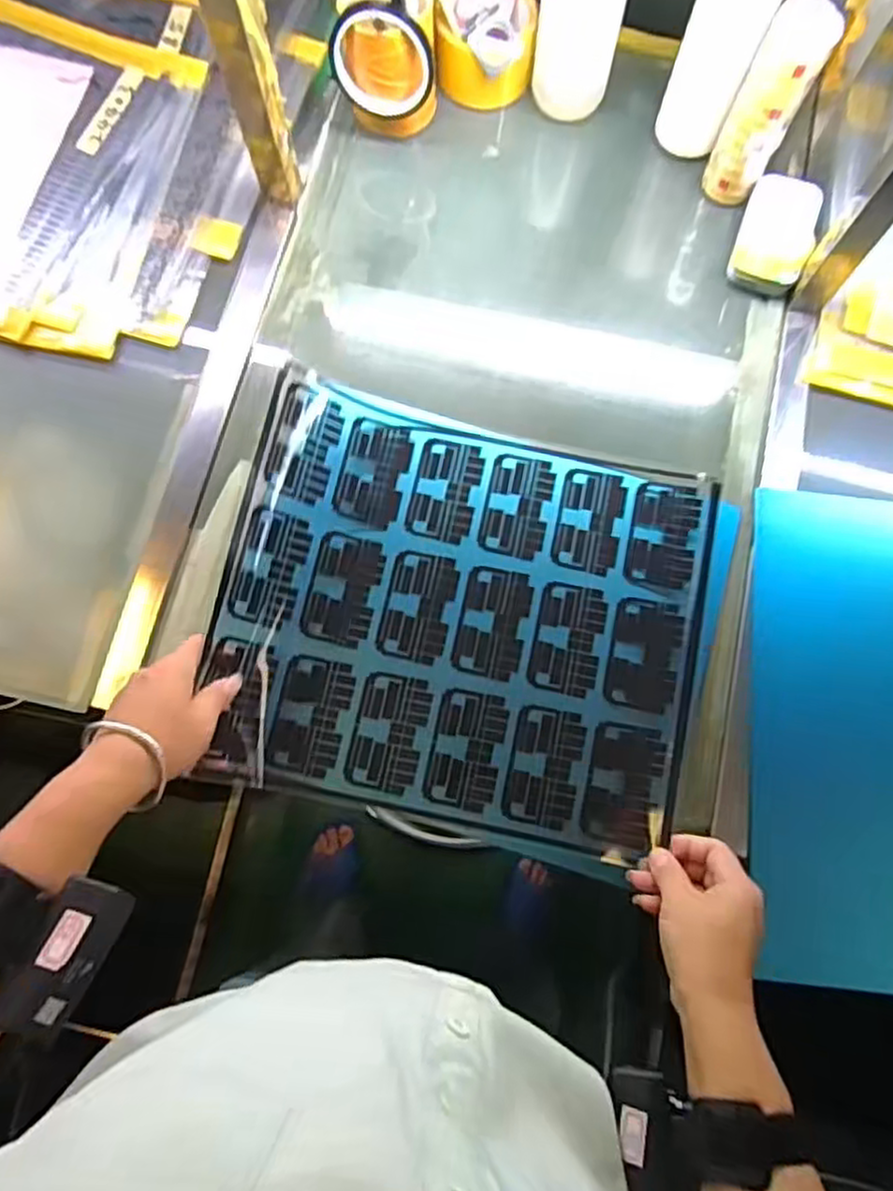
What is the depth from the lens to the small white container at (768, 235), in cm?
64.1
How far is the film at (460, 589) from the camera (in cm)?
54.9
